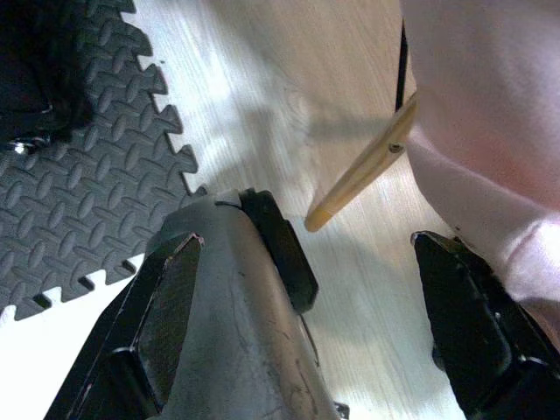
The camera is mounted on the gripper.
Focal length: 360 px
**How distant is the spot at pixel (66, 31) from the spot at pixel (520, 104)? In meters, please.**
0.534 meters.

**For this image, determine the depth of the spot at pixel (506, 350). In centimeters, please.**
6.6 centimeters.

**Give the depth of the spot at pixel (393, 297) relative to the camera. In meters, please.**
0.538 meters.

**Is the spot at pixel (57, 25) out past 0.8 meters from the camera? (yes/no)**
No.

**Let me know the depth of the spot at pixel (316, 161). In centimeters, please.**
52.4 centimeters.

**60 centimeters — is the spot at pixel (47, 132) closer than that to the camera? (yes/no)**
Yes.

